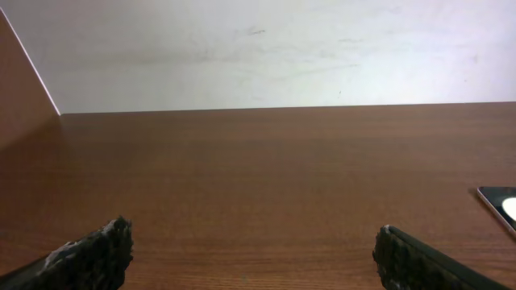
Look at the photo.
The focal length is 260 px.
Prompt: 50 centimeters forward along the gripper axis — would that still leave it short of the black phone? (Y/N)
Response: N

